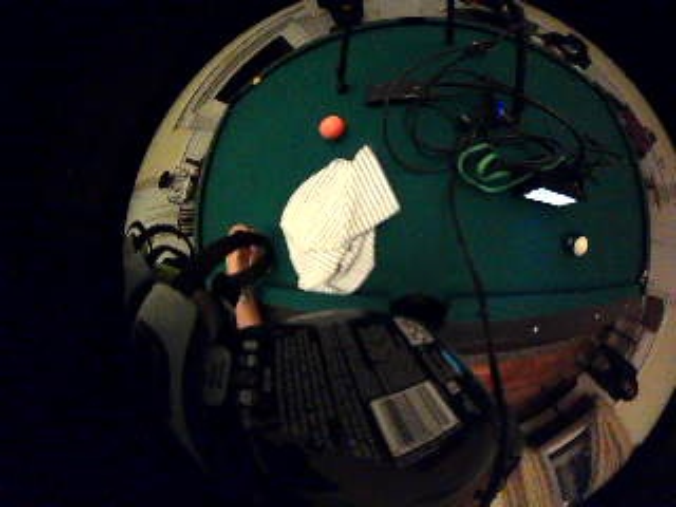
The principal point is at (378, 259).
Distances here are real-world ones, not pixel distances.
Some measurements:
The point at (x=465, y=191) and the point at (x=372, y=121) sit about 0.268 meters from each other.
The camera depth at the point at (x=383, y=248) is 0.343 meters.
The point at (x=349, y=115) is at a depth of 0.309 meters.
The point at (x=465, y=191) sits 0.281 meters from the camera.
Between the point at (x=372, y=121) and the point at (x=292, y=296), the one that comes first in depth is the point at (x=372, y=121).
